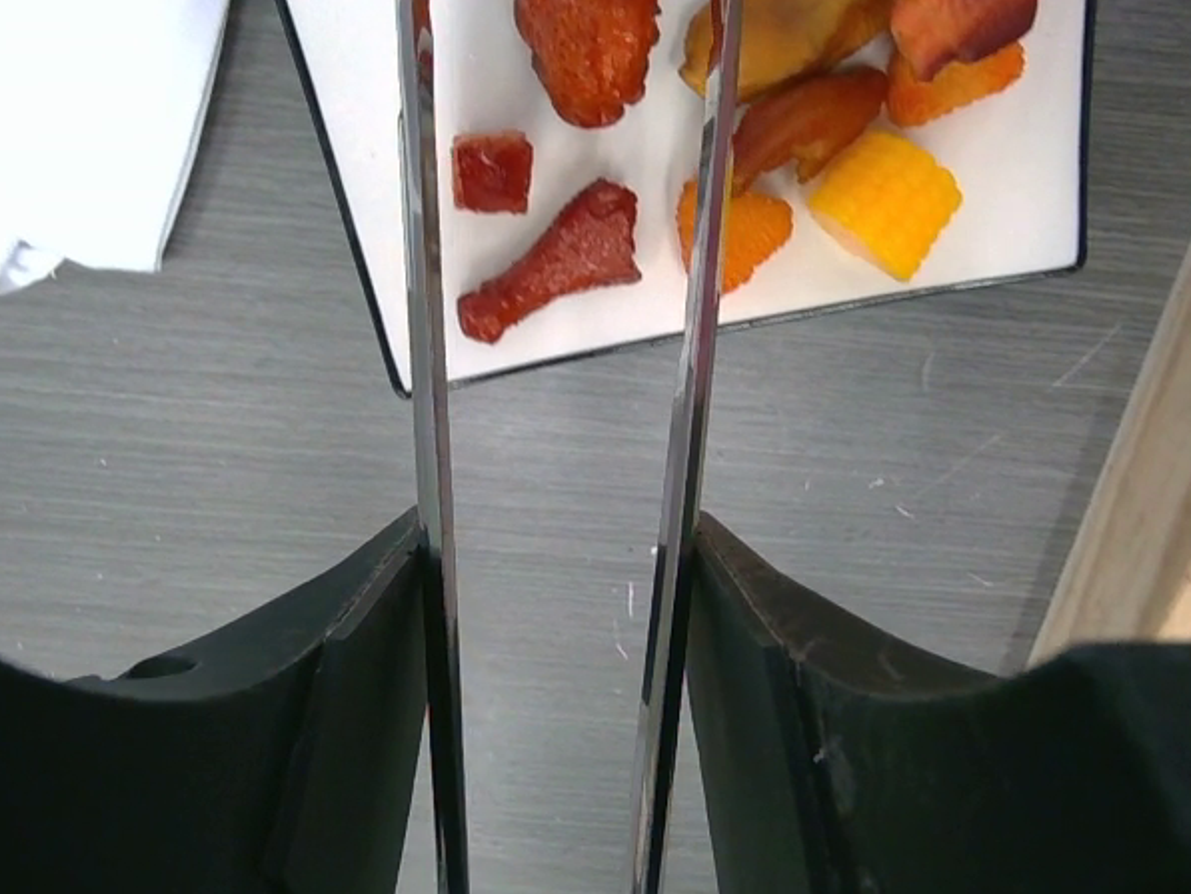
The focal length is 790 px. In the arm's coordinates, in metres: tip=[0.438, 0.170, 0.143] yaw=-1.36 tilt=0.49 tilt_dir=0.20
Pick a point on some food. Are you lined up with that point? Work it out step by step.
Food: at (580, 263)
Where the gripper would land: (562, 358)
Error right in the image ≈ 0.006 m
Error up in the image ≈ 0.032 m
Image right, in the arm's axes = (cos(yaw), sin(yaw)) = (cos(-1.36), sin(-1.36)) = (0.209, -0.978)
Image up, in the arm's axes = (-sin(yaw), cos(yaw)) = (0.978, 0.209)
Move = error right × image right + error up × image up = 0.006 × (0.209, -0.978) + 0.032 × (0.978, 0.209) = (0.033, 0.001) m
New position = tip + move = (0.438, 0.170) + (0.033, 0.001) = (0.471, 0.171) m
Length of the move = √(0.033² + 0.001²) = 0.033 m
Lined up (within 0.02 m)? 0.033 ≥ 0.02, so no
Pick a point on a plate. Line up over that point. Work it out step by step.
Plate: at (342, 103)
Where the gripper would land: (562, 358)
Error right in the image ≈ -0.061 m
Error up in the image ≈ 0.075 m
Image right, in the arm's axes = (cos(yaw), sin(yaw)) = (cos(-1.36), sin(-1.36)) = (0.209, -0.978)
Image up, in the arm's axes = (-sin(yaw), cos(yaw)) = (0.978, 0.209)
Move = error right × image right + error up × image up = -0.061 × (0.209, -0.978) + 0.075 × (0.978, 0.209) = (0.061, 0.075) m
New position = tip + move = (0.438, 0.170) + (0.061, 0.075) = (0.499, 0.245) m
Length of the move = √(0.061² + 0.075²) = 0.097 m
Lined up before the move (within 0.02 m)? 0.097 ≥ 0.02, so no
